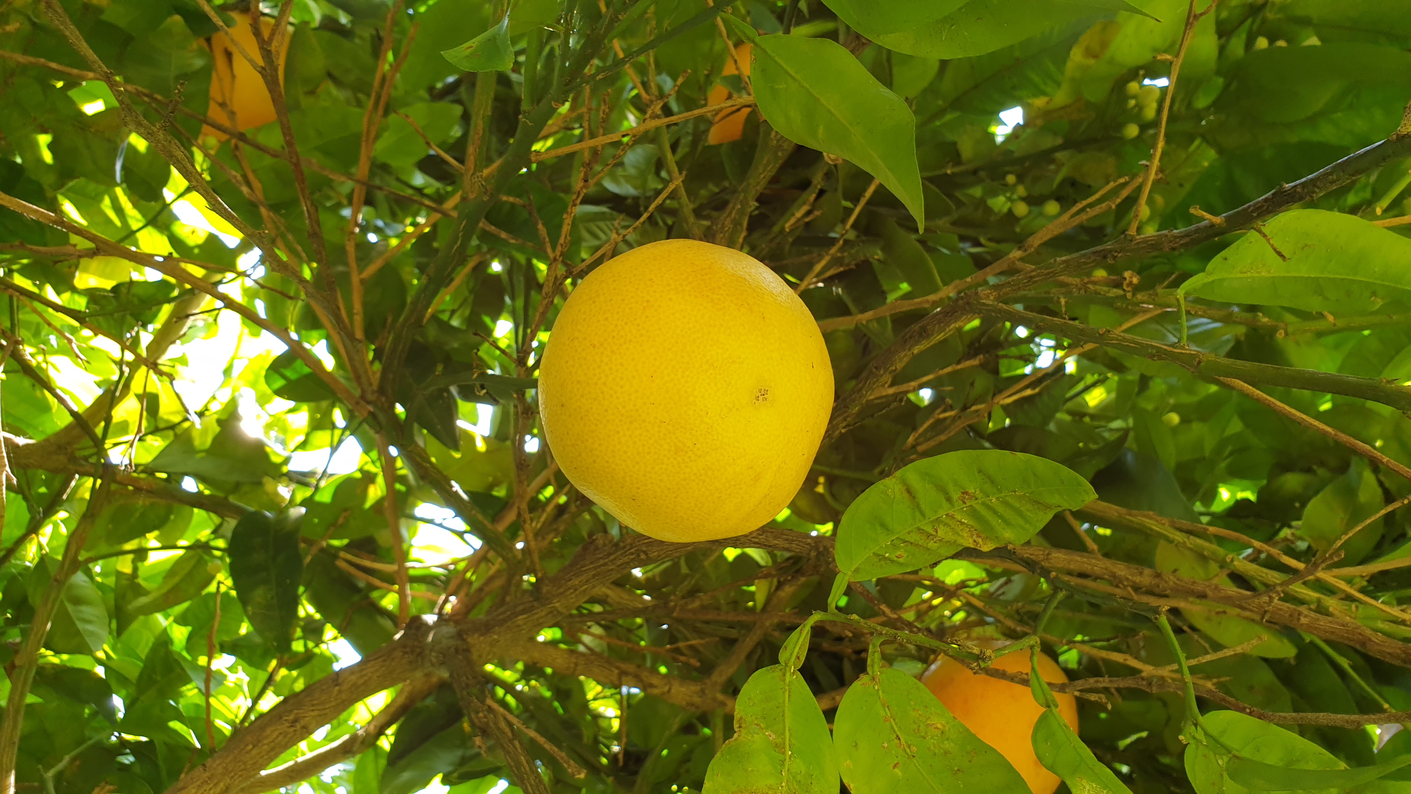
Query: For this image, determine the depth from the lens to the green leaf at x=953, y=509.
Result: About 378mm.
